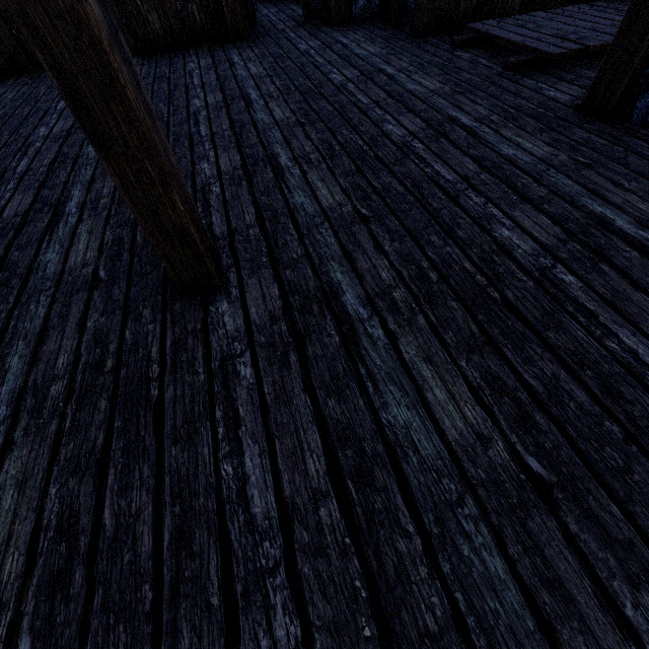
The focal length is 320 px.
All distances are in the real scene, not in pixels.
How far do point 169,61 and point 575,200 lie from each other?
23.3 feet

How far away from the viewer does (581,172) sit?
269cm

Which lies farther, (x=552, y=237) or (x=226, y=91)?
(x=226, y=91)

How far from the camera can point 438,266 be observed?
214 cm

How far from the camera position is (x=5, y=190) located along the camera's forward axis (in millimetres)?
3258

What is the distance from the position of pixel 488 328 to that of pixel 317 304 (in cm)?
98

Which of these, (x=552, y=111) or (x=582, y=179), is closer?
(x=582, y=179)

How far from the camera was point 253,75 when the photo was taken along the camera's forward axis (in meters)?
5.04

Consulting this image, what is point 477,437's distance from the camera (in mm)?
1445

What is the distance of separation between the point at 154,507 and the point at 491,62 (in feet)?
20.7

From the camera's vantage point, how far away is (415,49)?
5262 mm

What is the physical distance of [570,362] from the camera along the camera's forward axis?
1642mm

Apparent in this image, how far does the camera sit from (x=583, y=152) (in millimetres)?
2885

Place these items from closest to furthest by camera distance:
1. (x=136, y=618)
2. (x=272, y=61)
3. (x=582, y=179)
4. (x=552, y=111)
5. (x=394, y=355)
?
(x=136, y=618)
(x=394, y=355)
(x=582, y=179)
(x=552, y=111)
(x=272, y=61)

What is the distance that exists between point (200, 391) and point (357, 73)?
5.14m

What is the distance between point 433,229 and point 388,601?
2149 millimetres

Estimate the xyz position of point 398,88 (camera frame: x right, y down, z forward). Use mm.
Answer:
(953, -3057, 4207)

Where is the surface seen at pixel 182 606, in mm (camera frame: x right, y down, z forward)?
(-509, 1010, 1160)

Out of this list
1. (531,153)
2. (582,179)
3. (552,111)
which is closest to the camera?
(582,179)

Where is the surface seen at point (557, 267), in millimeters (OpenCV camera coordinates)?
(1469, -362, 2049)

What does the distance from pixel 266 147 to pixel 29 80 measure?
581 centimetres

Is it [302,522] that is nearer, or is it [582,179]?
[302,522]

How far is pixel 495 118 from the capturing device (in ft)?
11.3
